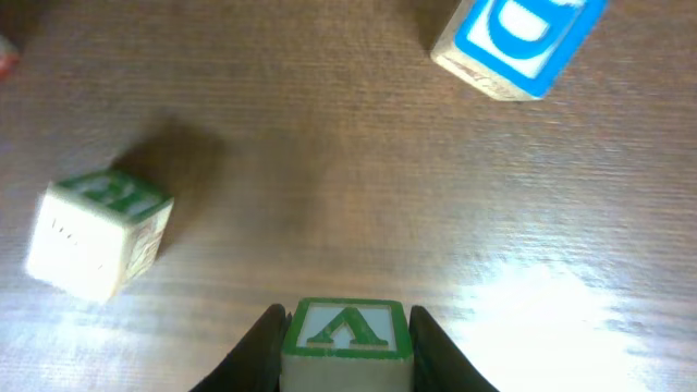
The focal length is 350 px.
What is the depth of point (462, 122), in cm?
13.2
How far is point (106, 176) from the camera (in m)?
0.134
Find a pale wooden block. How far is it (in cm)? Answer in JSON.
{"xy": [102, 218], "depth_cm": 11.5}
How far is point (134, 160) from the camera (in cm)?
14.0
